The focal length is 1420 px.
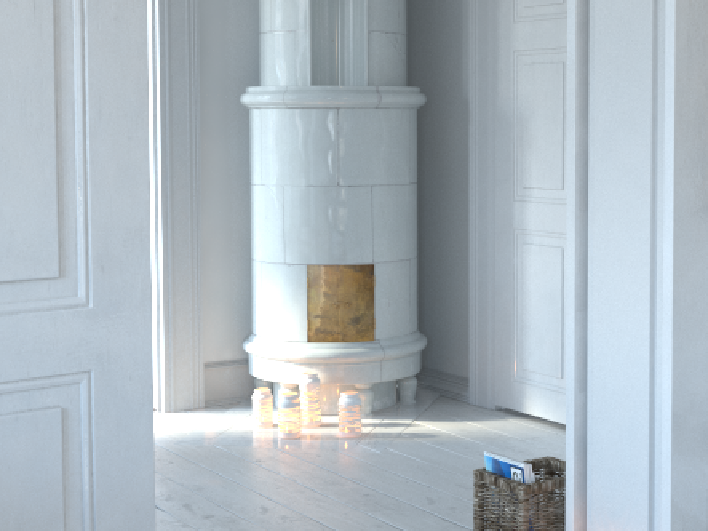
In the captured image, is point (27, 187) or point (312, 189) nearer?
point (27, 187)

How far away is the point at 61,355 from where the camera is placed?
8.22 ft

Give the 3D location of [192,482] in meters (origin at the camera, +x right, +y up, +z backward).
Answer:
(-0.54, -0.72, -4.82)

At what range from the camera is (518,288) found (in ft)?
18.8

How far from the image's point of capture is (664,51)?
3256 mm

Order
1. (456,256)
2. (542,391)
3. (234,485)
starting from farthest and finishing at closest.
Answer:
(456,256), (542,391), (234,485)

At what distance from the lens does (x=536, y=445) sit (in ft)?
17.3

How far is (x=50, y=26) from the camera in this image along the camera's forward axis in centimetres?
244

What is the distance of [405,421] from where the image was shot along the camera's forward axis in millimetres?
5712

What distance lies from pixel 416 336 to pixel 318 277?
1.76 ft

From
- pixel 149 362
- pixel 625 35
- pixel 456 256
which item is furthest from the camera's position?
pixel 456 256

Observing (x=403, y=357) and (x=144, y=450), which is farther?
(x=403, y=357)

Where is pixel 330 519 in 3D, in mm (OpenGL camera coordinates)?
(-70, -769, -4354)

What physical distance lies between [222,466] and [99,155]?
2670 millimetres

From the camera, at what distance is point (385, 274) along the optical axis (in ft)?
18.9

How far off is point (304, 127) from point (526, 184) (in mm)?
917

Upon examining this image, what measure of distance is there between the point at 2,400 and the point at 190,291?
353 cm

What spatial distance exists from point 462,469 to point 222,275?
1.64 meters

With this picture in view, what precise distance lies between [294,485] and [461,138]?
6.47 ft

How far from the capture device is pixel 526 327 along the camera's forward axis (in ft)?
18.7

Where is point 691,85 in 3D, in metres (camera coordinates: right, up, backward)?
(0.78, 0.42, -3.22)

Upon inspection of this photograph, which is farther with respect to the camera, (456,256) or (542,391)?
(456,256)

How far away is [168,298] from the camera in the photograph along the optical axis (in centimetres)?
594
